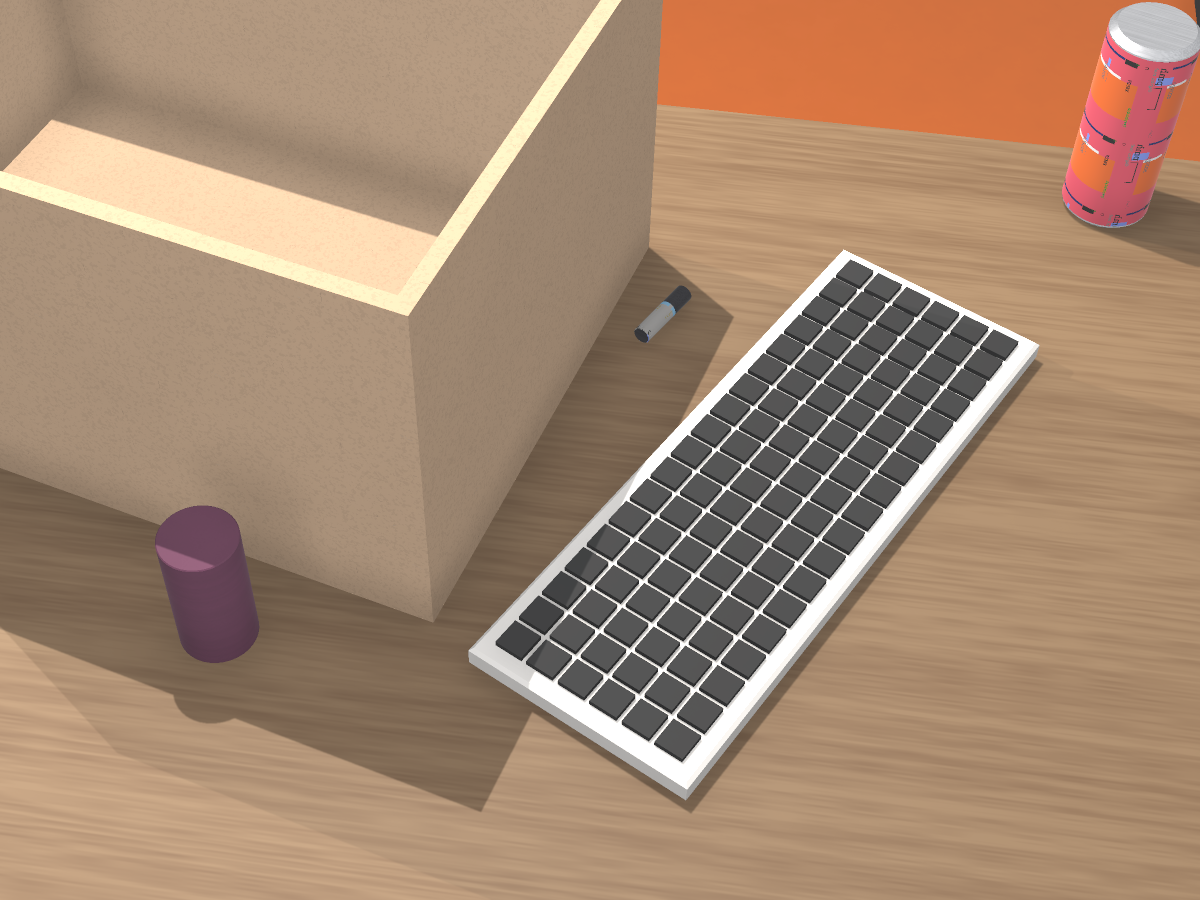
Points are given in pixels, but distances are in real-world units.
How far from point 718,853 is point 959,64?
2037 millimetres

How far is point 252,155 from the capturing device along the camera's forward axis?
1152 mm

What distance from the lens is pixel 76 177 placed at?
3.725 ft

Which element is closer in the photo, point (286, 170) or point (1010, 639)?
point (1010, 639)

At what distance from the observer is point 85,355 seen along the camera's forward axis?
877mm

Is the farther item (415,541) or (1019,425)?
(1019,425)

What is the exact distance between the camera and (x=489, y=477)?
0.94 m

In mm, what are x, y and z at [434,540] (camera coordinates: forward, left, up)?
(888, 80, -44)

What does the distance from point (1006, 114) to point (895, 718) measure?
6.134 ft

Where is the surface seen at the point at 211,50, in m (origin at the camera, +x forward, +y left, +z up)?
(1.122, 0.237, 0.244)

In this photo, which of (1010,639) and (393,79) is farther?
(393,79)

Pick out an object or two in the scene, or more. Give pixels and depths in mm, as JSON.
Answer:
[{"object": "keyboard", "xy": [753, 521], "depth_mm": 953}, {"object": "battery", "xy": [662, 314], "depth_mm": 1059}]

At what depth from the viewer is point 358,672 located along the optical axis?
90.8cm

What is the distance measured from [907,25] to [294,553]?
2.03 m

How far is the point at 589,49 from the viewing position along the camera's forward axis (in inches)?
34.69

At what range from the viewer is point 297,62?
110.0cm

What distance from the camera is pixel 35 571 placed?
3.097 ft

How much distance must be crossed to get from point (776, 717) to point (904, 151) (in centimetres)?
43.7
